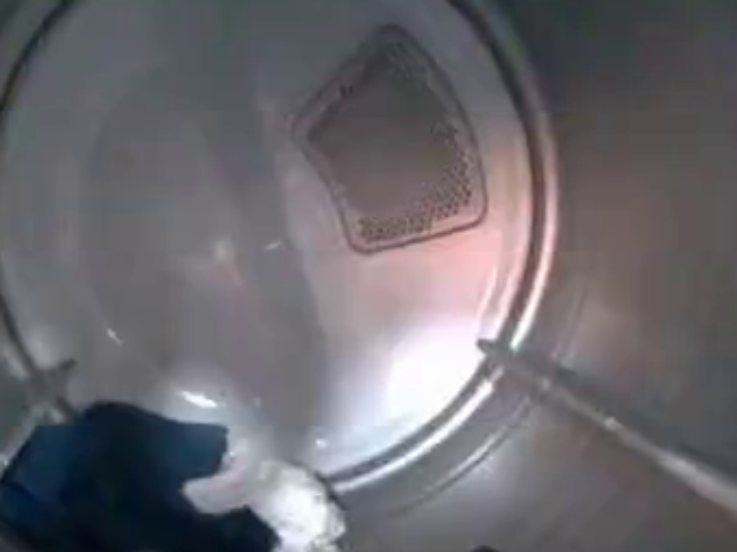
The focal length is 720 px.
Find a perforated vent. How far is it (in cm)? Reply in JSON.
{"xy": [388, 140], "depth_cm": 5.9}
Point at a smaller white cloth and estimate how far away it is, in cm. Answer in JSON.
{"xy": [266, 485], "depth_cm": 5.7}
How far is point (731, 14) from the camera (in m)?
0.039
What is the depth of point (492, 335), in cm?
6.0
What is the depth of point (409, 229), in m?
0.061
